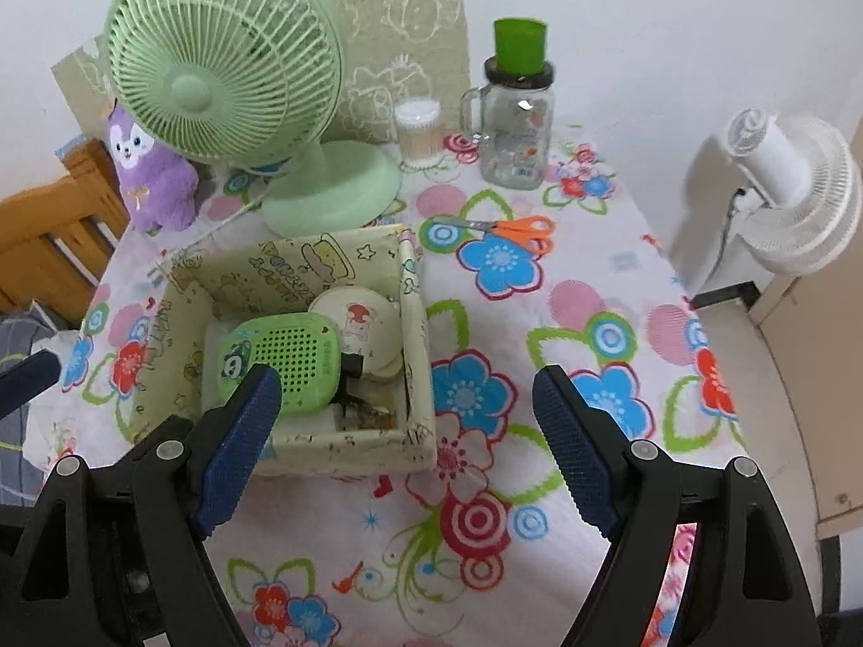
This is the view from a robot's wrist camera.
- I need to know whether the cotton-swab jar is too wide for fingers that open to 3 centimeters. Is it?
= yes
- Which direction, right or left, gets the green desk fan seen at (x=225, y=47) over to the white round lid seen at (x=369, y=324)?
= right
- To move the green desk fan seen at (x=225, y=47) onto the spot where the purple plush seen at (x=158, y=181) is, which way and how far in camera left/right, up/down and forward/back? Report lengths in cm.
= 19.8 left; 3.6 down; 20.9 forward
- The cotton-swab jar stays put; if you carried the purple plush there, would you move it right or left across the image?
= right
- Is the cotton-swab jar a place that the green desk fan reaches by moving closer to the camera or farther from the camera?
= farther
